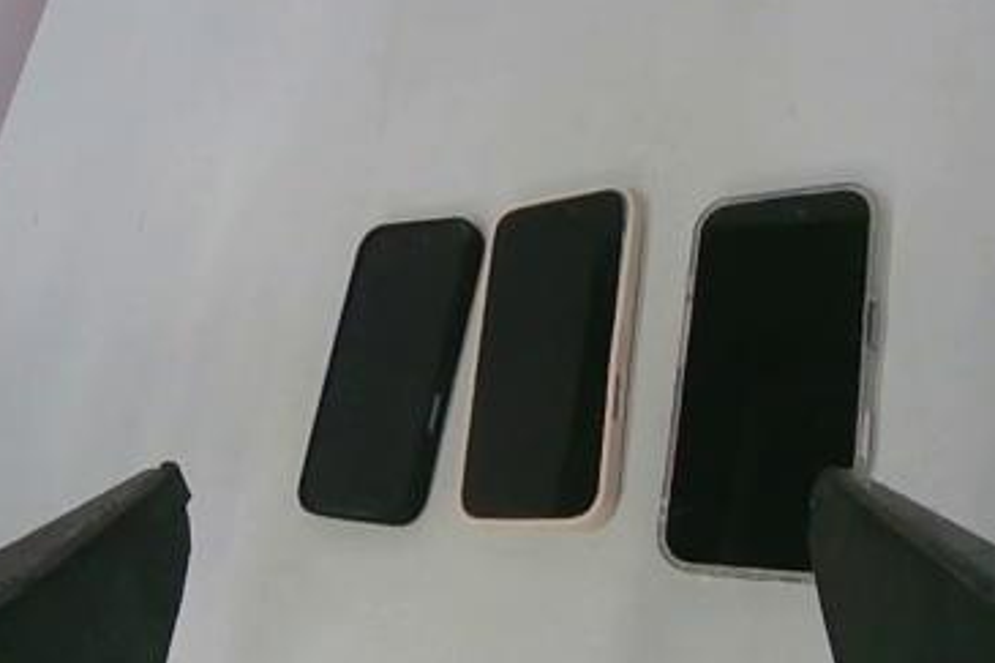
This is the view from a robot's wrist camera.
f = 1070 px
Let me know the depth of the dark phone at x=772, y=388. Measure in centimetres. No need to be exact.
About 39 centimeters
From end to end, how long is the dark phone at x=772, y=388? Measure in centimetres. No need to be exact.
About 14 centimeters
